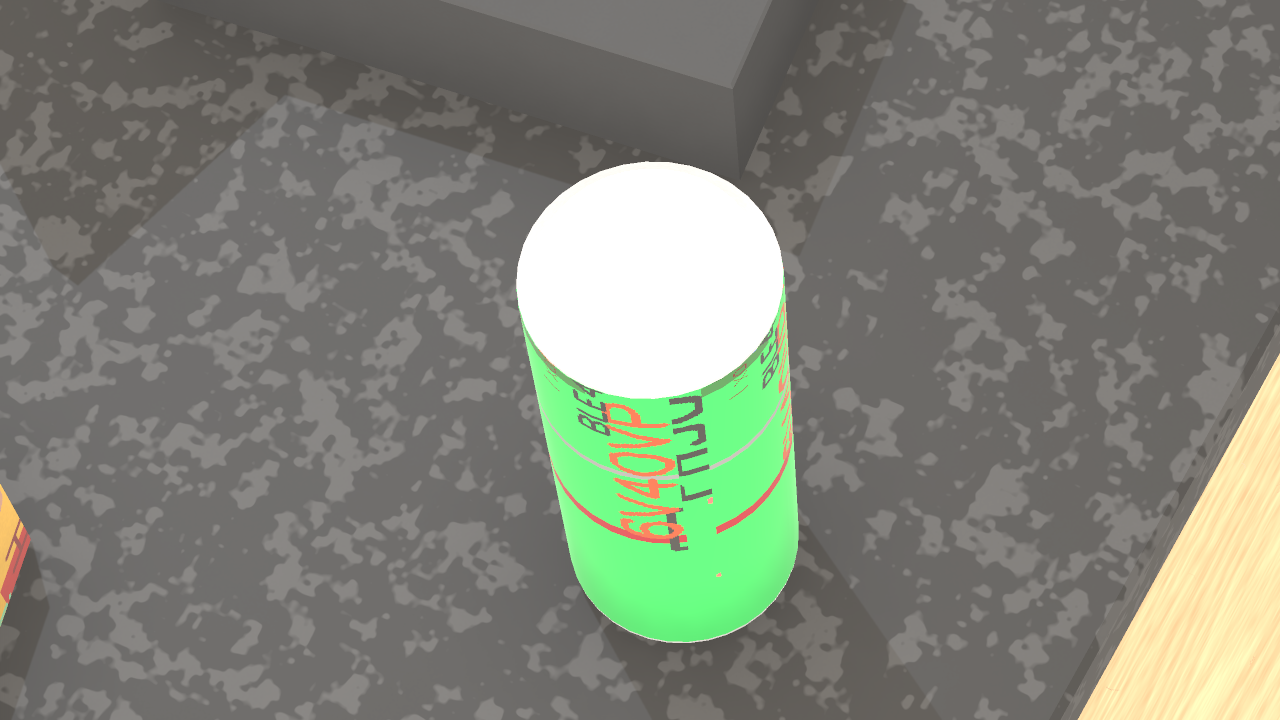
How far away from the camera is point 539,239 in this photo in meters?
0.66

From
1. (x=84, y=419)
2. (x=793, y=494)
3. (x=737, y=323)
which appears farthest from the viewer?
(x=84, y=419)

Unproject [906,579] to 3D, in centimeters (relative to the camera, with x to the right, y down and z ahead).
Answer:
(6.1, 5.1, 77.0)

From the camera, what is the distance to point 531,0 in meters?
0.80

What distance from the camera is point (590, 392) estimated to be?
654mm

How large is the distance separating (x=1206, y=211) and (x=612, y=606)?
0.18 m

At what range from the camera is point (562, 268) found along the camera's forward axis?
0.66 m

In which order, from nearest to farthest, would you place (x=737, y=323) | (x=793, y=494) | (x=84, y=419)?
(x=737, y=323), (x=793, y=494), (x=84, y=419)

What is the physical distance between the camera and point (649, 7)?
2.602 feet

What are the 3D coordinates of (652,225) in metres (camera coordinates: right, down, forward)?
(0.002, -0.027, 0.663)

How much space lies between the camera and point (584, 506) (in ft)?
2.34

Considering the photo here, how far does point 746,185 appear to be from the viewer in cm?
82.0

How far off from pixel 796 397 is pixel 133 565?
161 mm

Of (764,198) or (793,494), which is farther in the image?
(764,198)

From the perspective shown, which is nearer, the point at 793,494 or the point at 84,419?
the point at 793,494

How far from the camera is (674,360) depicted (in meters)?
0.65

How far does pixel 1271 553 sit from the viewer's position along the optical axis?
1551mm

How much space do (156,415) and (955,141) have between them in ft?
0.68

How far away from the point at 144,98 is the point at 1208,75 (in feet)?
0.87

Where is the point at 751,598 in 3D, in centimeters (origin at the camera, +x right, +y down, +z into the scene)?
(2.5, 5.4, 75.2)

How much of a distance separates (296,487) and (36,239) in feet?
0.32

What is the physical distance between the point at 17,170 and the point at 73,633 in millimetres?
128

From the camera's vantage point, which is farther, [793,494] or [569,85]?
[569,85]
